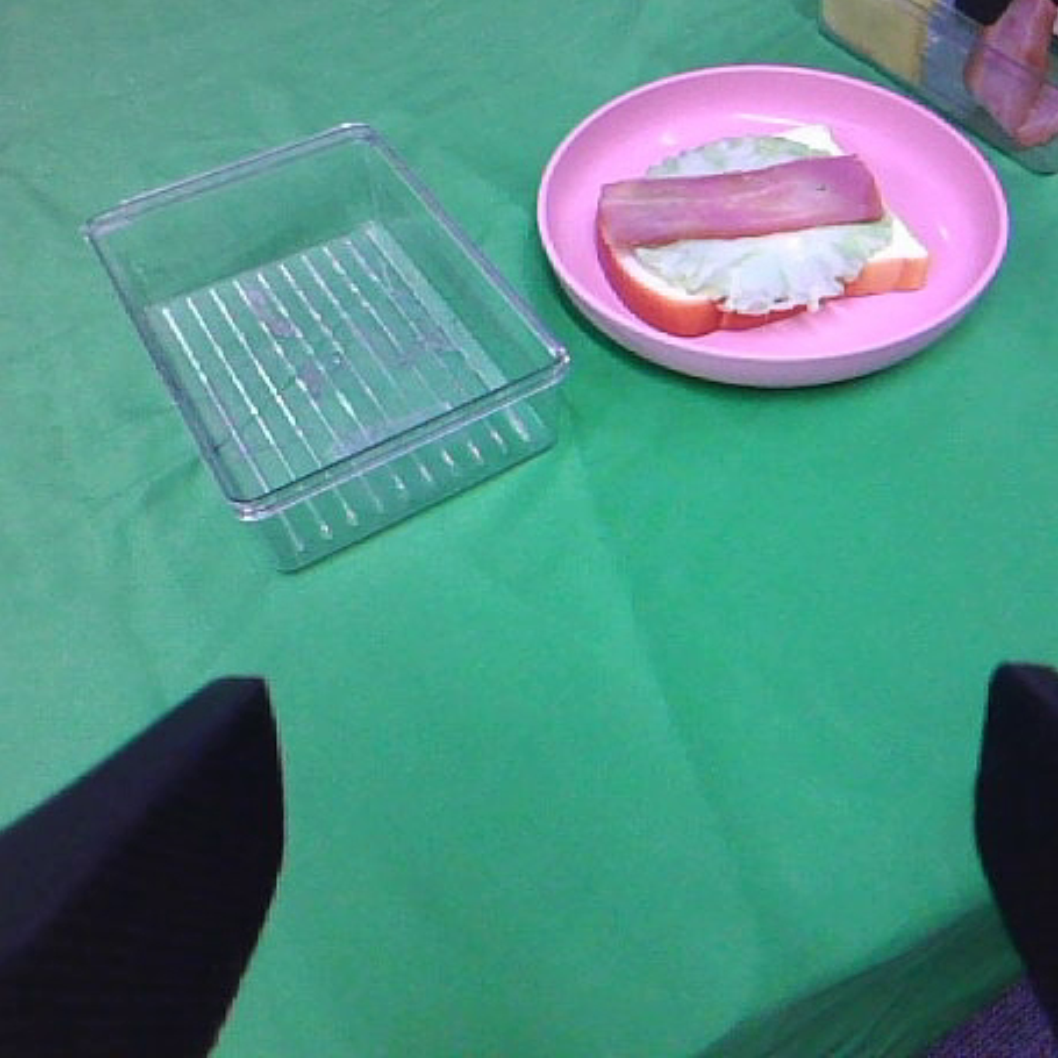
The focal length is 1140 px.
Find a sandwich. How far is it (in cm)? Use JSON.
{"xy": [747, 231], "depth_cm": 50.9}
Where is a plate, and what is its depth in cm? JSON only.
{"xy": [938, 180], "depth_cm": 54.9}
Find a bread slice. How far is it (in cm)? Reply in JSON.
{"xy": [668, 308], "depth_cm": 49.4}
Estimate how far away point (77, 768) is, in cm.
38.0
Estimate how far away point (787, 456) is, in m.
0.46
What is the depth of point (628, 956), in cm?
34.0
